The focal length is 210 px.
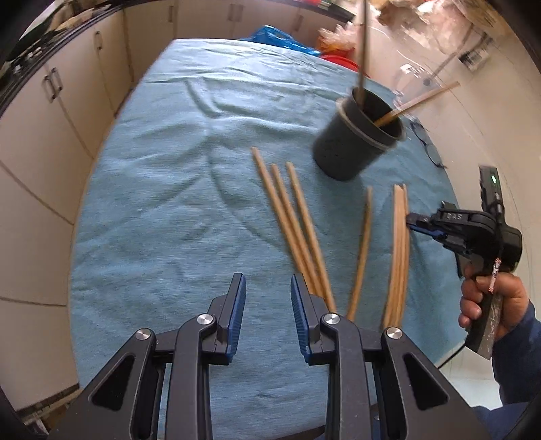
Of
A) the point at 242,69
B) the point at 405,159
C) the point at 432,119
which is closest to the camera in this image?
the point at 242,69

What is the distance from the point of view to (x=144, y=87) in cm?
23.3

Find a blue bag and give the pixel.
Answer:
[277,37]

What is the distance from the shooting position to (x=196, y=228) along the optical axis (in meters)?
0.188

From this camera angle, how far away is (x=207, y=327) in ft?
0.224

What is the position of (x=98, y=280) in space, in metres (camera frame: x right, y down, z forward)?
(-0.161, 0.051, 0.143)

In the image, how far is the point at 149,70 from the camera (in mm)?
250

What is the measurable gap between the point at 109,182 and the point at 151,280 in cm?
11.9

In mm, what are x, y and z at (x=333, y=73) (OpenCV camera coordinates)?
(155, -364, 384)

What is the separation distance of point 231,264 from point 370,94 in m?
0.249

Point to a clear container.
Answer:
(416,78)

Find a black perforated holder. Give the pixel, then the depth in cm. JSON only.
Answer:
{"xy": [351, 142], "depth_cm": 19.5}

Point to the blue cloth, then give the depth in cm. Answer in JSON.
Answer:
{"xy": [168, 202], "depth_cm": 18.8}

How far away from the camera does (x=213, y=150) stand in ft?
0.728

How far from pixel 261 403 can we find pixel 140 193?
0.778ft

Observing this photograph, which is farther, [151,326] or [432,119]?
[432,119]

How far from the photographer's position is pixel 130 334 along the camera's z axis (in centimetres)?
13.6

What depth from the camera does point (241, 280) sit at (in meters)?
0.108

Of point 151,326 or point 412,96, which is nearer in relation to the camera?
point 151,326

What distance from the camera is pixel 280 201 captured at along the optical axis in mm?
221

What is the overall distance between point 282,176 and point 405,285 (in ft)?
0.702
